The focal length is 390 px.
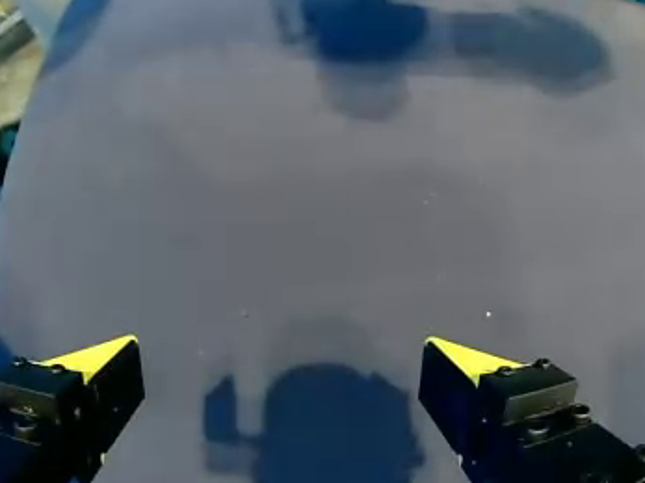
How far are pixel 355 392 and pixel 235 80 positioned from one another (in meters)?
0.25

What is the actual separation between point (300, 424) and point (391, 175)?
17.7 cm

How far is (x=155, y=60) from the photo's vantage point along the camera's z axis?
30.8 centimetres

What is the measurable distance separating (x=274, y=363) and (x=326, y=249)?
0.264 ft

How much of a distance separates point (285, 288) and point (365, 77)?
0.587 feet

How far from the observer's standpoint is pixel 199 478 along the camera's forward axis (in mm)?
214

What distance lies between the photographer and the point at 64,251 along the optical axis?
0.26m

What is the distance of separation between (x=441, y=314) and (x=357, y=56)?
8.47 inches

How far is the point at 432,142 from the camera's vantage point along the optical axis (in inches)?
10.93

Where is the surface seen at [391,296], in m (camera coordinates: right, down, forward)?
(0.044, 0.035, 0.248)

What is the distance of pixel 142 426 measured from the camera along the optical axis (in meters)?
0.22

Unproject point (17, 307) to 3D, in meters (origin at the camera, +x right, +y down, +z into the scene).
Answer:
(-0.243, 0.061, 0.244)

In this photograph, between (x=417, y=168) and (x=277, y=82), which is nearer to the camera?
(x=417, y=168)

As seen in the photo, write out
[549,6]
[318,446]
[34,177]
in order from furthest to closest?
[549,6] → [34,177] → [318,446]

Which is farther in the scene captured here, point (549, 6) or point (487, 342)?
point (549, 6)

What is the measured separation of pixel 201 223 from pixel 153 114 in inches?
4.40

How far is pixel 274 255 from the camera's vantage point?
10.09 inches

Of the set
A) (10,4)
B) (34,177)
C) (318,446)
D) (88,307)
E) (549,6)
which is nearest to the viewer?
(318,446)

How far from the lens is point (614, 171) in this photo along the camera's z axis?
0.27 metres

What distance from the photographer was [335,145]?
27.8 cm

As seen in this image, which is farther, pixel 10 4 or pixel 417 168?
pixel 10 4

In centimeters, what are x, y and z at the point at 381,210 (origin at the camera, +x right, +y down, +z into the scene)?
(4.1, -2.0, 26.4)

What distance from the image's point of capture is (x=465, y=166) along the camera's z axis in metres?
0.27
